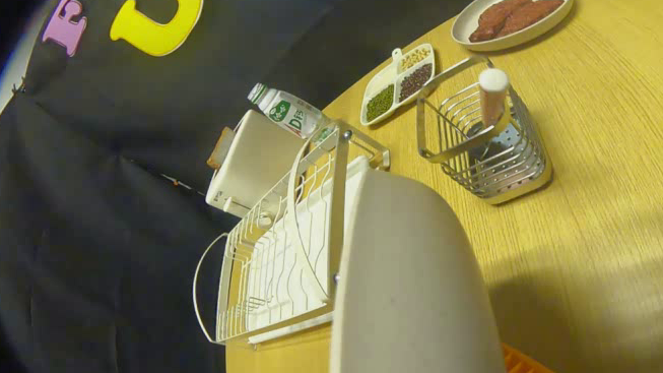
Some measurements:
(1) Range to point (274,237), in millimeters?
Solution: The depth is 614 millimeters.
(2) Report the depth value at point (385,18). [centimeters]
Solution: The camera is 63.8 centimeters from point (385,18).
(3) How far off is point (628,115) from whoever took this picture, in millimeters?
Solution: Maybe 184 millimeters.
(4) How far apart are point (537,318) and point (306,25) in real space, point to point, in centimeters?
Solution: 74.8 centimeters or so.
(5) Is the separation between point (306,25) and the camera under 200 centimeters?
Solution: yes
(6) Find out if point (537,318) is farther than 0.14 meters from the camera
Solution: yes
